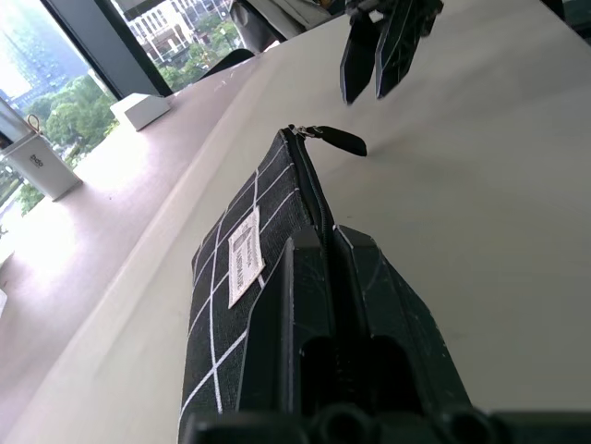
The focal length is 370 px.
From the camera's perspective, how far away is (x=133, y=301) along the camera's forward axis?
0.27 meters

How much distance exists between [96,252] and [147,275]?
109 mm

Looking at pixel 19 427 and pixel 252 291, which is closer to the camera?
pixel 252 291

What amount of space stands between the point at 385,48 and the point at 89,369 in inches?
11.20

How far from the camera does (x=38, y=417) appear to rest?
220 millimetres

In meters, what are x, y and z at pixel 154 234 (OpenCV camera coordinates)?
(-0.127, 0.010, 0.331)

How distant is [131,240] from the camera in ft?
1.13

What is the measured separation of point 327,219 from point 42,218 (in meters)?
0.58

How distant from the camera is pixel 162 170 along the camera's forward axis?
1.483 feet

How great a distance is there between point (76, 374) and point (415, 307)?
0.25m

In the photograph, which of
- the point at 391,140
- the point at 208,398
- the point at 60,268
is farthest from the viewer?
the point at 60,268

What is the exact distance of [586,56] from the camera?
0.24 m

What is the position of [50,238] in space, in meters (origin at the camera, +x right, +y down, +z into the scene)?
(-0.307, 0.018, 0.455)

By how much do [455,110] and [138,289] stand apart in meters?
0.27

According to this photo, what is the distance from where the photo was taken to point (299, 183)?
0.475ft

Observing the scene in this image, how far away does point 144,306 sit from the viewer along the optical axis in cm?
25.6

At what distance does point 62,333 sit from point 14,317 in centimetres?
9.2

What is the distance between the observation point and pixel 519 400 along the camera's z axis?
123 millimetres

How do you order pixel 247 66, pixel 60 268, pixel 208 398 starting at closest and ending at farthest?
pixel 208 398
pixel 60 268
pixel 247 66

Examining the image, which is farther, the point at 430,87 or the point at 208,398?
the point at 430,87

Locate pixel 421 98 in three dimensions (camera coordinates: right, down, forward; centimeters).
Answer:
(10.4, -10.2, 29.4)

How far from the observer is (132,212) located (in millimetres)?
393

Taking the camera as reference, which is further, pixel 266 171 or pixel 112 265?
pixel 112 265
